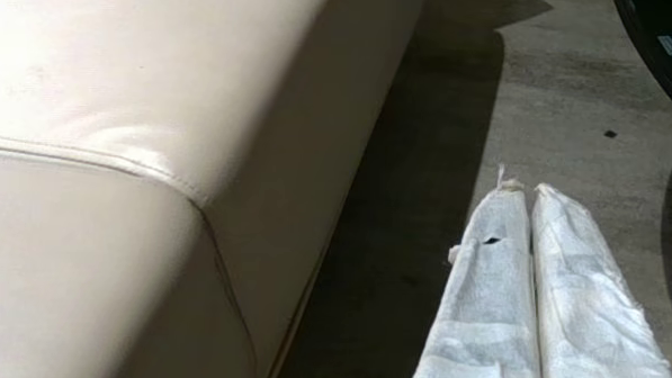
the sofa at pixel (17, 113) z-depth (m): 0.528
the spot at (450, 142) z distance from camera (m): 1.116
estimated 3D distance, the spot at (160, 125) to the sofa at pixel (17, 113) (m): 0.096
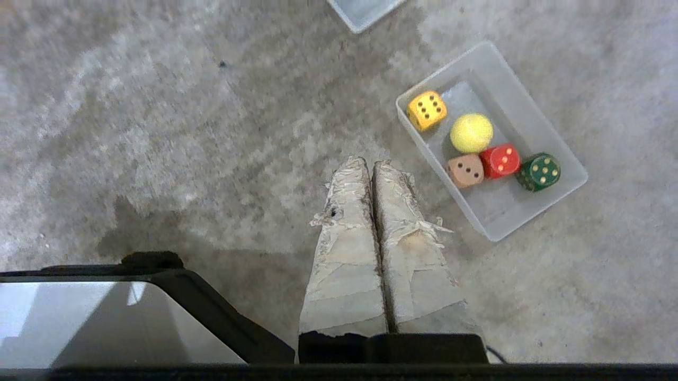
the spot at (473, 142) z-depth (m): 0.536
the spot at (22, 237) z distance from camera (m): 0.628
estimated 3D distance, the spot at (473, 142) to the spot at (234, 323) (m): 0.430
